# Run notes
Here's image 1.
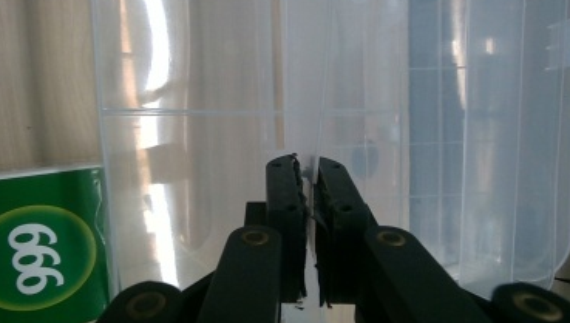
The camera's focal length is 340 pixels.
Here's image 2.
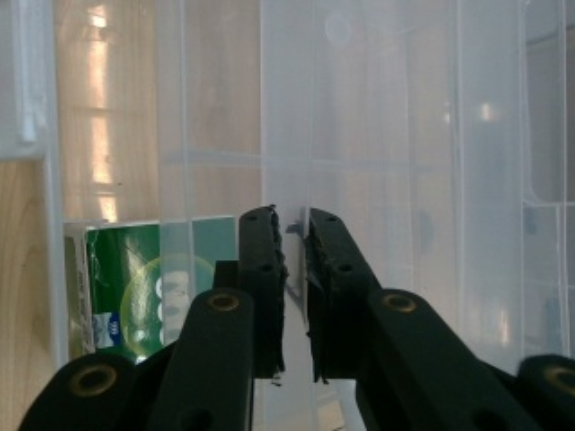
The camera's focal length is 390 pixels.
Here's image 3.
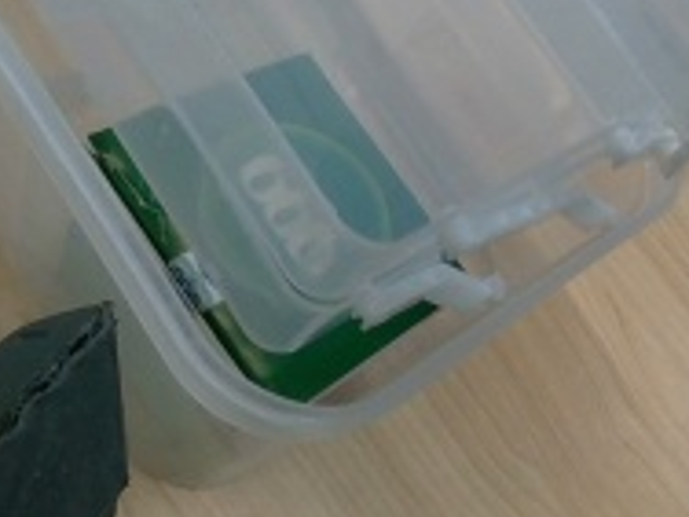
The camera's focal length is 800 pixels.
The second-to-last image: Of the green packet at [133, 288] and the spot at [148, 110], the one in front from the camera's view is the green packet at [133, 288].
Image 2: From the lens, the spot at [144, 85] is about 255 millimetres away.
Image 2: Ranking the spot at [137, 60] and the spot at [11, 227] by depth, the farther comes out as the spot at [137, 60].
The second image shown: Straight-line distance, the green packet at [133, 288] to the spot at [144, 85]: 150 millimetres.
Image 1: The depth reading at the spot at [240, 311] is 55 millimetres.
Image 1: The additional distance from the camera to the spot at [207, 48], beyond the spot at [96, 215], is 103 millimetres.
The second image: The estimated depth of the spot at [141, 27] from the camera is 255 millimetres.
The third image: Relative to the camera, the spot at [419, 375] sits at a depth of 191 millimetres.
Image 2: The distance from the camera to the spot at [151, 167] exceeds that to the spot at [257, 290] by 175 millimetres.
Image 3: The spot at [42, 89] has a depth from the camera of 176 millimetres.
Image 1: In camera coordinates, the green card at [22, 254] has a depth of 159 millimetres.
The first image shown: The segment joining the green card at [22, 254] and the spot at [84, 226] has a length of 29 millimetres.
